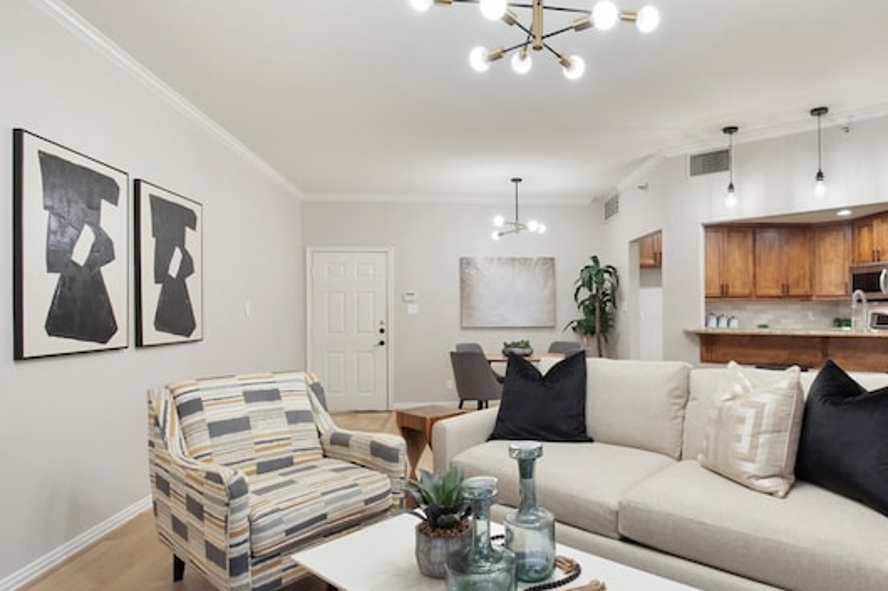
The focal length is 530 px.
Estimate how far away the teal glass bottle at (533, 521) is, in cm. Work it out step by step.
Endpoints: (527, 440), (532, 585)
True size ≈ 38.7 cm
Size in the image = √((532 - 527)² + (585 - 440)²) = 145 px
Depth = focal length · true size / size in the image = 530 · 38.7 / 145 = 141.5 cm
